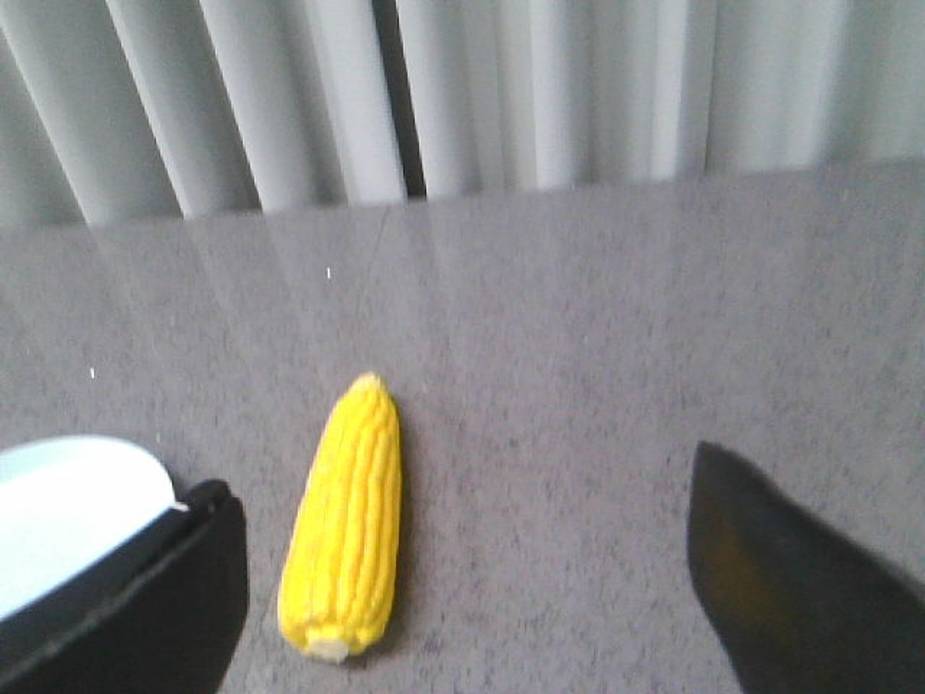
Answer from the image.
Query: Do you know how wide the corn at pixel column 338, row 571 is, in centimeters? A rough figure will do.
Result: Around 5 centimeters across.
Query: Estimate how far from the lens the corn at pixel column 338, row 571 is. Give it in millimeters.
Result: Somewhere near 316 millimeters.
